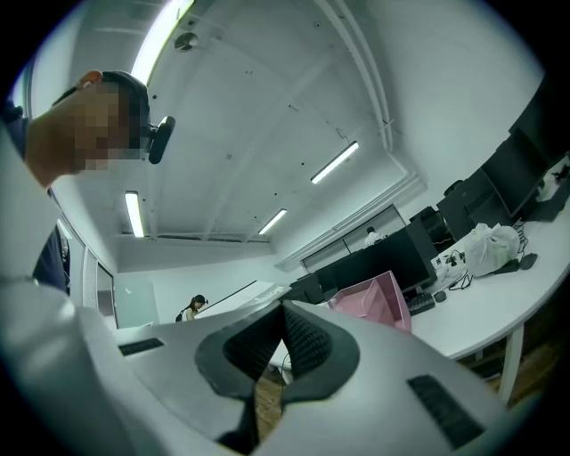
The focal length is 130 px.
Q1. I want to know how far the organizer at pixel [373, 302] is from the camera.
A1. 17.1 in

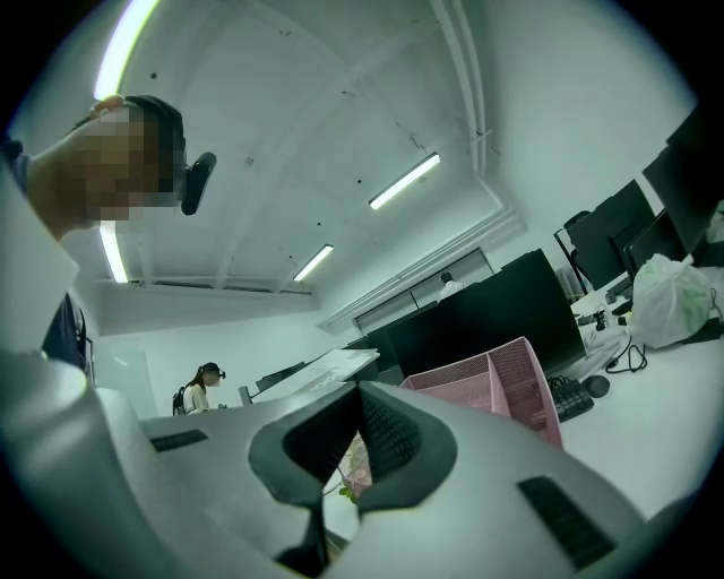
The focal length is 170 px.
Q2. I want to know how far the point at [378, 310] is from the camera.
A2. 158.7 in

